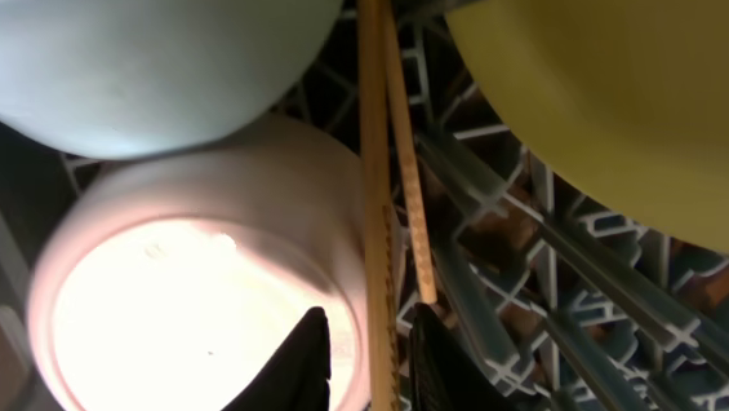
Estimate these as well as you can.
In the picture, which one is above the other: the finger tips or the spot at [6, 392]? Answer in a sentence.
The finger tips appear above the spot at [6, 392] in the picture.

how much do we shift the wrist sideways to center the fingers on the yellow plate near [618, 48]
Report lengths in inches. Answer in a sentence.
The side offset from the fingertips to the yellow plate near [618, 48] works out to 2.7in to the right.

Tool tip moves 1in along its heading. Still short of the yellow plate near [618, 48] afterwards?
Yes.

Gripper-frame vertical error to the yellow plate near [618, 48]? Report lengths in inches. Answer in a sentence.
For the arm to point straight at the yellow plate near [618, 48], its up/down shift in the gripper frame is 2.3in up.

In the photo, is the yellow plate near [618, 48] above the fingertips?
Yes.

